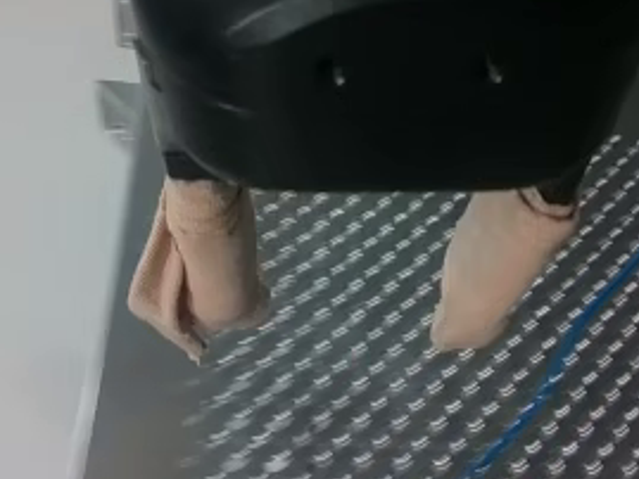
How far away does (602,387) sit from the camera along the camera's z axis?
1.306ft

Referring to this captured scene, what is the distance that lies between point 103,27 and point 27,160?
13.6 centimetres

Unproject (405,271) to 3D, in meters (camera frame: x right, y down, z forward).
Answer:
(0.050, 0.019, 0.421)

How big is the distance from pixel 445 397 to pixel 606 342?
0.352 ft

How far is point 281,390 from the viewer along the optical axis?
1.205 feet

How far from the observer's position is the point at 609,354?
1.348ft

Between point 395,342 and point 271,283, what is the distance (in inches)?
2.98

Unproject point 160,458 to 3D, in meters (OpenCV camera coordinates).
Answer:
(-0.075, 0.104, 0.339)

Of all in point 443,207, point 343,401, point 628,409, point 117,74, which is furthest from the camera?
point 117,74

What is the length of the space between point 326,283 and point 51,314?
0.15 meters

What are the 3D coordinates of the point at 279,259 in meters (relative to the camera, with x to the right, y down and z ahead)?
(-0.023, 0.012, 0.411)

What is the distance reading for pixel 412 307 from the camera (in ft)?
1.34

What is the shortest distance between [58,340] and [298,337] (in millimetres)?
127

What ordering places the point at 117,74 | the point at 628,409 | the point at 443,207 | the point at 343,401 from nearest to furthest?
1. the point at 343,401
2. the point at 628,409
3. the point at 443,207
4. the point at 117,74

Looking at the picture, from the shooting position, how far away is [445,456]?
1.186 feet

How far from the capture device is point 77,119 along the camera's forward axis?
0.47m

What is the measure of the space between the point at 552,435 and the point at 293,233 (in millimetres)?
179

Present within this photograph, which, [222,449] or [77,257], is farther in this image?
[77,257]

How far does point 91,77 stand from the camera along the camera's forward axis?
1.633 ft

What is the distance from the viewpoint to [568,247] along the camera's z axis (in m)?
0.45

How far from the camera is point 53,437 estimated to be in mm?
348

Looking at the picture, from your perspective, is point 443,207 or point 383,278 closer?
point 383,278

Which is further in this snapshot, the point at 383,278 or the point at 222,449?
the point at 383,278
